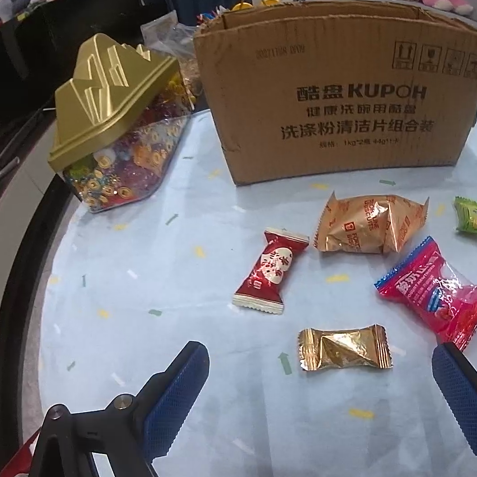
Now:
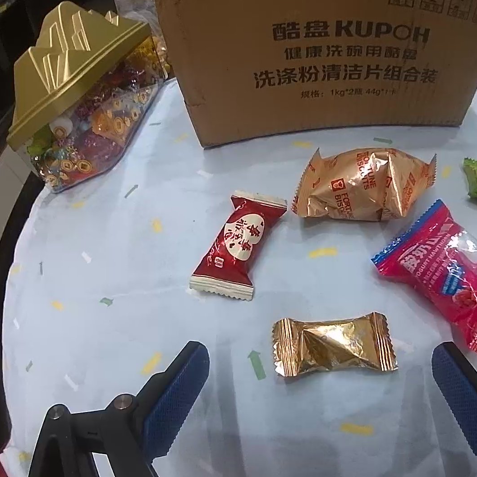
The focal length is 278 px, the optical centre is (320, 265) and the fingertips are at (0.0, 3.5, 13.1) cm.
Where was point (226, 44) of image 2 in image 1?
[258, 103]
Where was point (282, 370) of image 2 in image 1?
[305, 366]
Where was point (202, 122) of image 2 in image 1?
[236, 164]
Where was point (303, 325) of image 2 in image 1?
[322, 333]
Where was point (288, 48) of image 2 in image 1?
[309, 108]
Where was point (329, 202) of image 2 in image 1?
[342, 240]
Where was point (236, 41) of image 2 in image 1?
[266, 101]
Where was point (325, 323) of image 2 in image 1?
[339, 332]
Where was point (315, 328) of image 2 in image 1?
[331, 335]
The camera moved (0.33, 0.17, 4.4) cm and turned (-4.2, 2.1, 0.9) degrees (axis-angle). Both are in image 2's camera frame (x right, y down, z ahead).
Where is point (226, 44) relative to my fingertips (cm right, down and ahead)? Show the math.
In image 1: (258, 103)
Lens distortion: too large to triangulate
Depth ≈ 12.0 cm
Right of the camera ≈ -5.7 cm
Down from the camera ≈ -13.3 cm
From the fingertips = (right, down, depth) - fingertips = (-5.7, -13.3, 12.0) - (0.0, 3.5, 13.1) = (-5.7, -16.8, -1.1) cm
If I closed now, would that point be between the fingertips? no
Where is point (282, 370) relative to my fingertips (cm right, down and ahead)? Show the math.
In image 1: (305, 366)
Lens distortion: small
Corrected for the turn = (305, 366) rotated by (4.2, -2.1, -0.9) degrees = (297, 344)
Shift in y = 344 - 370 = -26 px
Pixels from centre = 344 - 265 = 79 px
Depth = (focal length × move down - pixels from centre × move ahead) / shift = (278 × 0.17 - 79 × 4.4) / (-26) = (47.26 - 347.6) / (-26) = -300.34 / (-26) = 11.6 cm
Right of the camera ≈ -1.7 cm
Down from the camera ≈ 4.6 cm
From the fingertips = (right, down, depth) - fingertips = (-1.7, 4.6, 11.6) - (0.0, 3.5, 13.1) = (-1.7, 1.1, -1.5) cm
If I closed now, would that point be between the fingertips? yes
